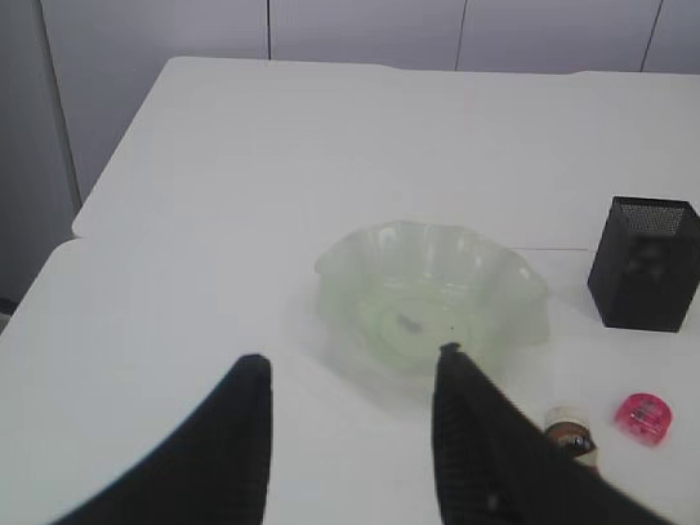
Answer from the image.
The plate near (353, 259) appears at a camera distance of 0.620 metres.
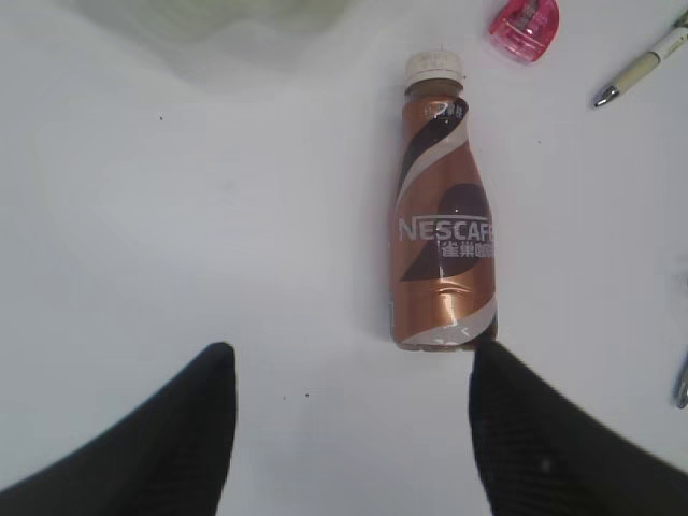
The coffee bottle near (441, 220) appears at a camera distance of 0.270 metres.
